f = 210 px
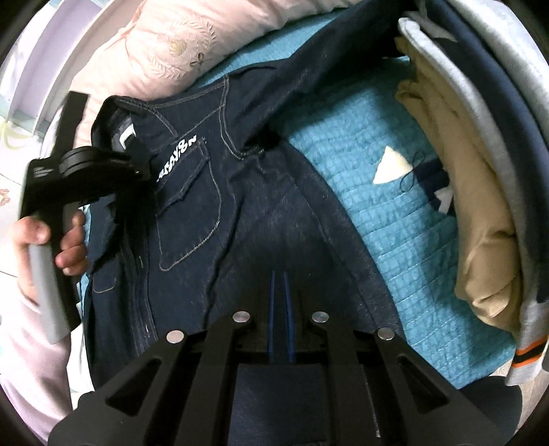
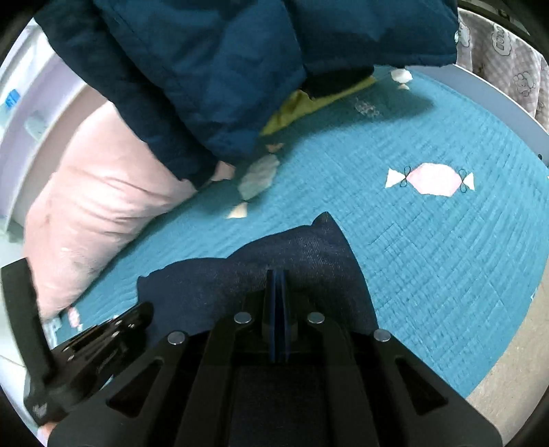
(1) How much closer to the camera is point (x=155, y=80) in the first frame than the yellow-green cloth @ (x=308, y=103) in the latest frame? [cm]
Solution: 11.4 cm
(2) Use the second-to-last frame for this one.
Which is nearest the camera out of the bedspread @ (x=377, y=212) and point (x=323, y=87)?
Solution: The bedspread @ (x=377, y=212)
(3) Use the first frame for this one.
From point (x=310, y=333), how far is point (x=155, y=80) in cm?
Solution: 43.9 cm
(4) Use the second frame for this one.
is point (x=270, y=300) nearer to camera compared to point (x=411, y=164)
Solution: Yes
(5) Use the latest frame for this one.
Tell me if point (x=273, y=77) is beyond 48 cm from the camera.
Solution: No
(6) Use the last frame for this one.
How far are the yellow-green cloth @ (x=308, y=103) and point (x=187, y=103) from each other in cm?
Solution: 31.2 cm
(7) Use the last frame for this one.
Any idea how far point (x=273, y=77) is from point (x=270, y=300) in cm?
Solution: 23.1 cm
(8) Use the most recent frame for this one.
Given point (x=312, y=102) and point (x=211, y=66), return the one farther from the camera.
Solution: Point (x=312, y=102)
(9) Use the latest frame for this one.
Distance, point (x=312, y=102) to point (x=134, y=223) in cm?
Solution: 44.3 cm
